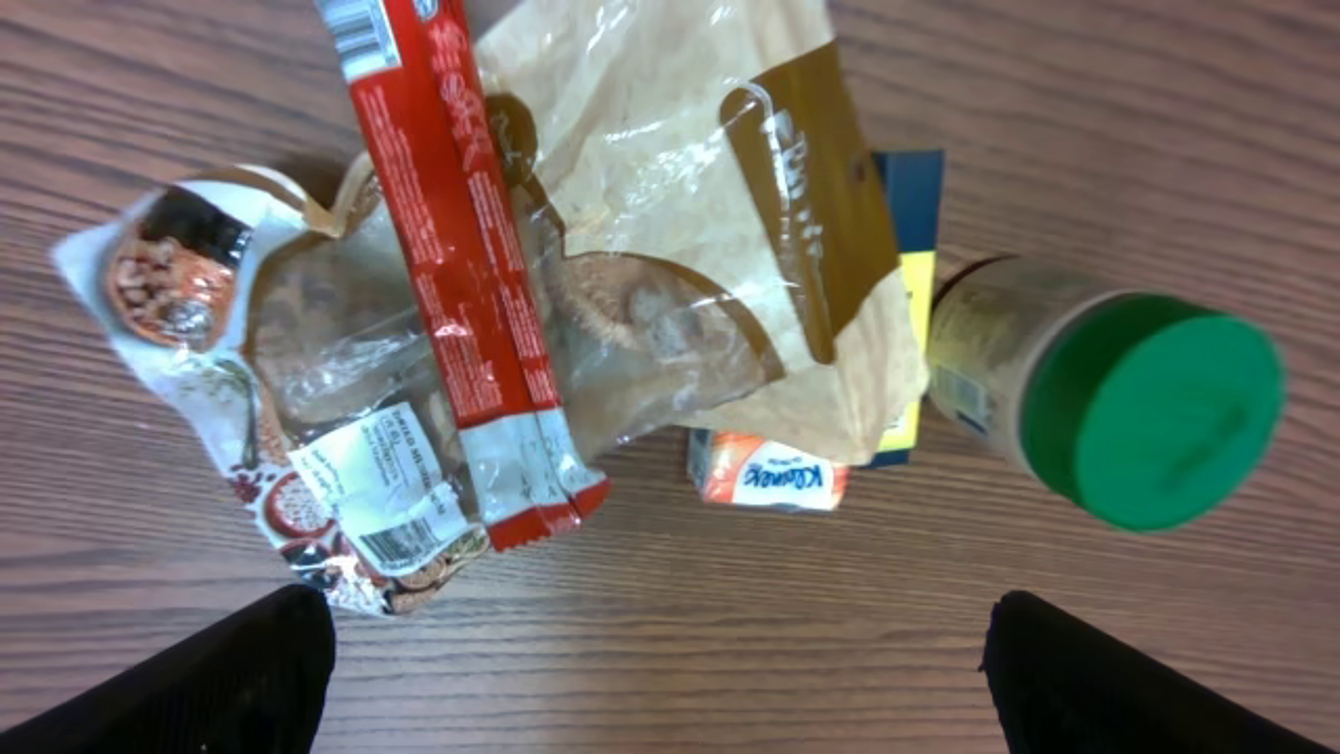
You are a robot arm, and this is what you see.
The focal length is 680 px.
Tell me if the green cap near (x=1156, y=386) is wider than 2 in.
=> Yes
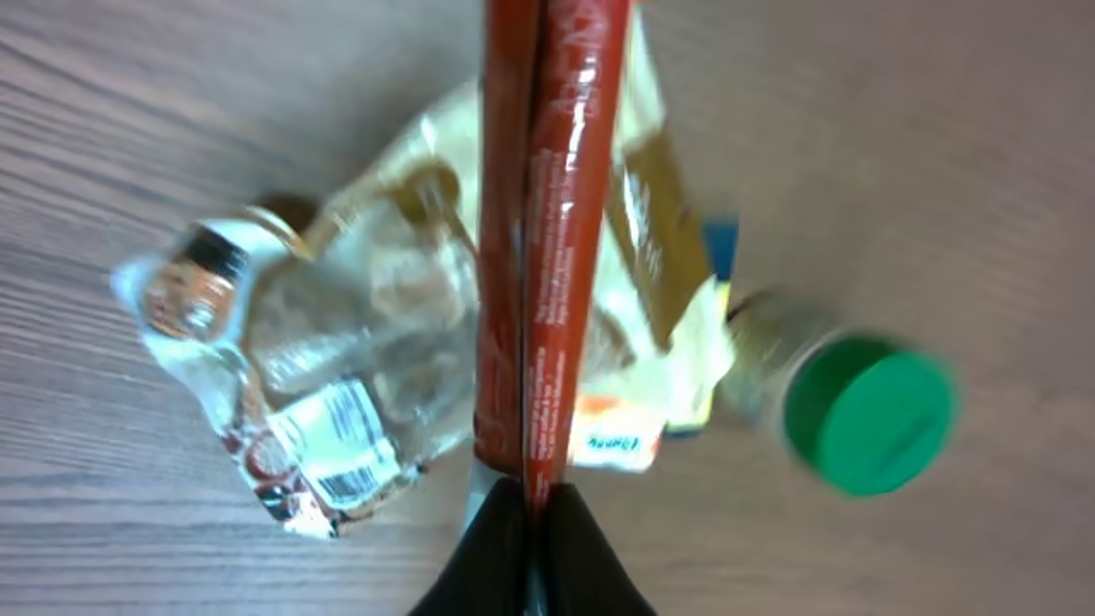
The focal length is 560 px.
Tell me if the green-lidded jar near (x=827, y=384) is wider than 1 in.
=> Yes
